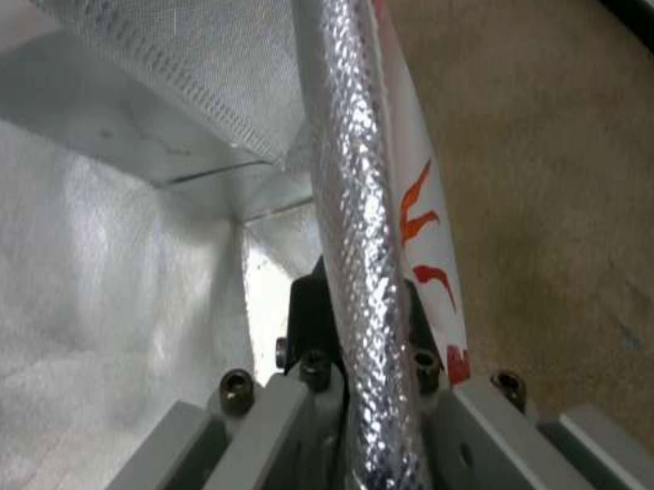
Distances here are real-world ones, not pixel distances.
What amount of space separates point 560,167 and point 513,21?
1.120ft

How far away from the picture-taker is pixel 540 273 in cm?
60.9

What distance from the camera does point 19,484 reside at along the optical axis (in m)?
0.188

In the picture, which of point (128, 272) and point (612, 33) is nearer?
point (128, 272)

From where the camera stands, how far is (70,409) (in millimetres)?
213

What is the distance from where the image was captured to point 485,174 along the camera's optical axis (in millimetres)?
705

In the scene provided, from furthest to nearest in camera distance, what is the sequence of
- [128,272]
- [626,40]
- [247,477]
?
[626,40] > [128,272] > [247,477]

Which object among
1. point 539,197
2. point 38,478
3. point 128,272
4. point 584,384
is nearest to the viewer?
point 38,478

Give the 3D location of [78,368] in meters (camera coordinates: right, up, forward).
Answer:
(-0.142, -0.053, 0.219)

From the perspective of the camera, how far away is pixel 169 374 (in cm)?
26.2

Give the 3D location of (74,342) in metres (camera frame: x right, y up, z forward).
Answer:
(-0.144, -0.041, 0.219)

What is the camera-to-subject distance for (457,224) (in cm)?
65.5

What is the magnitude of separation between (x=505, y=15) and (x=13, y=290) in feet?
3.291

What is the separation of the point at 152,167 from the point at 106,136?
0.037m

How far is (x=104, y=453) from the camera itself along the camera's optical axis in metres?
0.222

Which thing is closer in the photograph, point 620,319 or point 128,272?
point 128,272

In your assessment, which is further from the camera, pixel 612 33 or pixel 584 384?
pixel 612 33

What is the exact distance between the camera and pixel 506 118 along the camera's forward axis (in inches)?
30.22

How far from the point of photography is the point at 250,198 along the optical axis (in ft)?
0.987

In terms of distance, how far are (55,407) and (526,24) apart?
100.1cm

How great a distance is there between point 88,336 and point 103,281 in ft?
0.083

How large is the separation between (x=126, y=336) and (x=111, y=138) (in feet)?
0.310

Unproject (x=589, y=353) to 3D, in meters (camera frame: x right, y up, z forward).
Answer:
(0.355, -0.111, 0.547)
